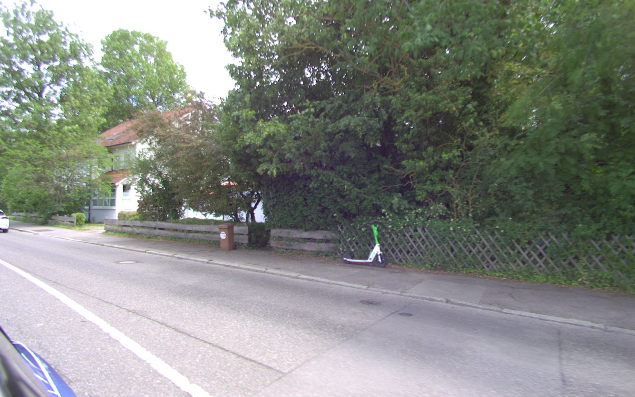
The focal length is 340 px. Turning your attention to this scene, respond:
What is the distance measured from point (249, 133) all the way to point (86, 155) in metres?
23.4

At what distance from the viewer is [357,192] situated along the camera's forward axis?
8927 mm

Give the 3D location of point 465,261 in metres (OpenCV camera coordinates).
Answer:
(3.42, 1.40, 7.97)

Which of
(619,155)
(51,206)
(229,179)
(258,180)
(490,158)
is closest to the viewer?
(619,155)

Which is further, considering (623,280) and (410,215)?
(410,215)

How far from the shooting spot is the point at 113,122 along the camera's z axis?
147 feet

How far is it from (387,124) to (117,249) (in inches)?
437

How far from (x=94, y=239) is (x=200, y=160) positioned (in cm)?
918

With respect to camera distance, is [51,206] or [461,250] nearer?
[461,250]

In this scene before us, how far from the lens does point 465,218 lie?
8.80m

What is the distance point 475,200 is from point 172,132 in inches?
393

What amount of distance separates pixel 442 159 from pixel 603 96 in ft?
11.0

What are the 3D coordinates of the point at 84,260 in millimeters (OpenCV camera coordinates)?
(-6995, 1787, 10316)

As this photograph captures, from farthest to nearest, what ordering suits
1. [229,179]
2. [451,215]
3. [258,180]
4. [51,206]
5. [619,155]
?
[51,206]
[229,179]
[258,180]
[451,215]
[619,155]

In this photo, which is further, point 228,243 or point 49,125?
point 49,125

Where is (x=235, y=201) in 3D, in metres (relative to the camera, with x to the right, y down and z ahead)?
(-2.96, 0.11, 12.44)

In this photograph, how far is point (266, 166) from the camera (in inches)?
367

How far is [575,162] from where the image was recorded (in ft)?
22.8

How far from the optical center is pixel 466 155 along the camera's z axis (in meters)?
9.34

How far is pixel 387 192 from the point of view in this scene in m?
9.87

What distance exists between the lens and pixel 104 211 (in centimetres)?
3145

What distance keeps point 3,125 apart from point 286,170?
27941mm

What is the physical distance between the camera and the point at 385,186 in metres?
9.71
